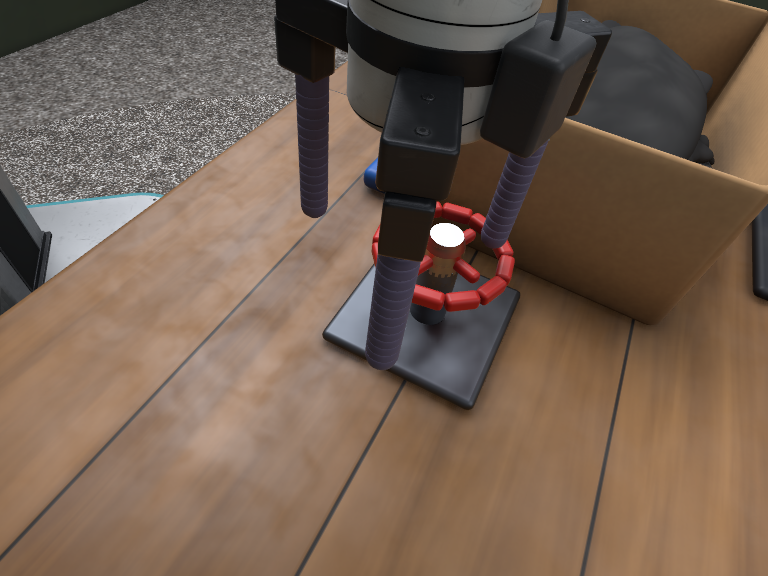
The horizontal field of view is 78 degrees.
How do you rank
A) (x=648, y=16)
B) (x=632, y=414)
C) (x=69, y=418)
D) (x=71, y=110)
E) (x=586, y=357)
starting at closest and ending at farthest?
(x=69, y=418) < (x=632, y=414) < (x=586, y=357) < (x=648, y=16) < (x=71, y=110)

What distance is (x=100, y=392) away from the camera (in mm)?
312

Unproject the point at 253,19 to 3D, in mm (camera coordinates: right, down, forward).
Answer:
(-694, -1428, 2530)

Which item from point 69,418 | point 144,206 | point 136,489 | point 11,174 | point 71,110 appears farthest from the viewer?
point 71,110

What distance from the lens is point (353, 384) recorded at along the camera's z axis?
13.05 inches

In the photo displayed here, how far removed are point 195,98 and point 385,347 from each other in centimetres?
210.2

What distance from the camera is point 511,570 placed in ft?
0.872

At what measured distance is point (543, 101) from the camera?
6.15 inches

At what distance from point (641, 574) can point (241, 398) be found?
0.858 feet

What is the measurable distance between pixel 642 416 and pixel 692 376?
6.2cm

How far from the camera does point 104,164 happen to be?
1.662 m

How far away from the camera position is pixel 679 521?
0.955 feet

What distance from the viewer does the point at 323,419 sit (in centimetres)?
31.3

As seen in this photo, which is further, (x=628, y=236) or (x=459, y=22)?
(x=628, y=236)

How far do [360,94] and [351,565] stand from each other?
239 millimetres

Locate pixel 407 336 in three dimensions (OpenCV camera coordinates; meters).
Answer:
(0.017, 0.036, 0.349)

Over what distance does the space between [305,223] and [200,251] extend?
9.3 cm

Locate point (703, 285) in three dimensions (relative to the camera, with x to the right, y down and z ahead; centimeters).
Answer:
(28.5, -0.2, 42.5)

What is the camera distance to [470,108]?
17.2cm

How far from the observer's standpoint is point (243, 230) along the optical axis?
41.8cm

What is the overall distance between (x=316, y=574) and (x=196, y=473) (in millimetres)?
92

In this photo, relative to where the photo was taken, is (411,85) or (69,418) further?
(69,418)

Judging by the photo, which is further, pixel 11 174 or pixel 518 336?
pixel 11 174
